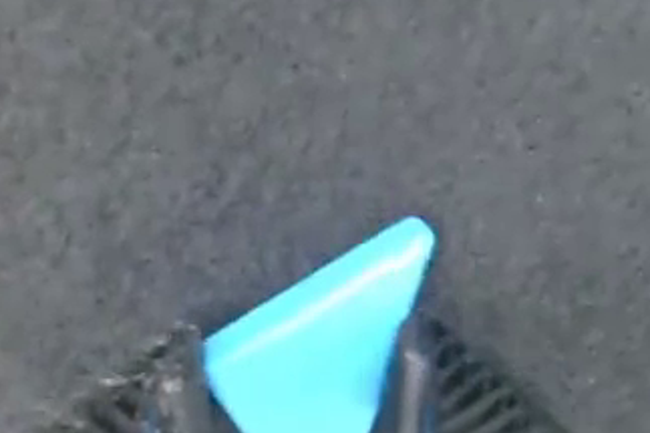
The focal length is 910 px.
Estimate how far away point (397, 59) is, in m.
0.114
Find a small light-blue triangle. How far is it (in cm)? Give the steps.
Location: (320, 365)
Opposite edges: (221, 330), (383, 385)
Size in the image = sqrt((383 - 221)**2 + (385 - 330)**2) = 171 px
Physical size ~ 2.3 cm
Depth = focal length * physical size / size in the image = 910 * 2.3 / 171 = 12.2 cm
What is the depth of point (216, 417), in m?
0.126
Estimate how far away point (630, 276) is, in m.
0.129
